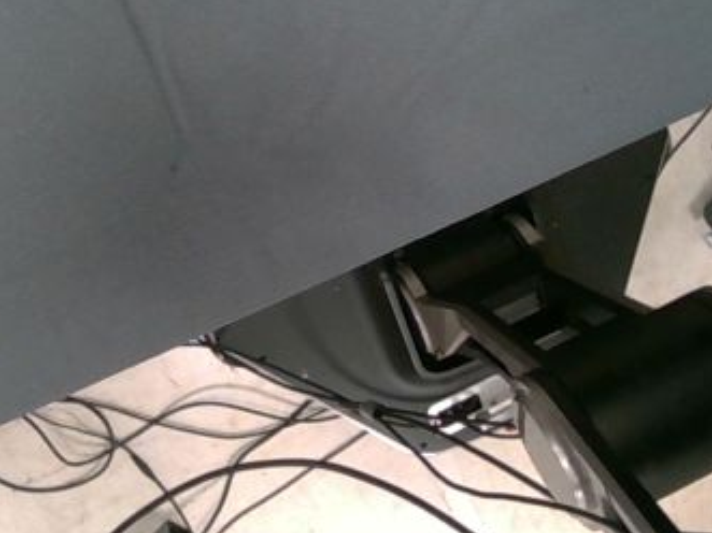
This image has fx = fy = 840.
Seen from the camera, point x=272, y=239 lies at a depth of 30.1 centimetres.
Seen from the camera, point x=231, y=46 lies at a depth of 26.7 centimetres.
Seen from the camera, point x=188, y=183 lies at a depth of 28.1 centimetres.
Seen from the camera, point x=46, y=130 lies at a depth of 25.8 centimetres.
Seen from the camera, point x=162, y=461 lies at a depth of 144.3 centimetres.
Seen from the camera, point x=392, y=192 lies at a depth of 31.0 centimetres.
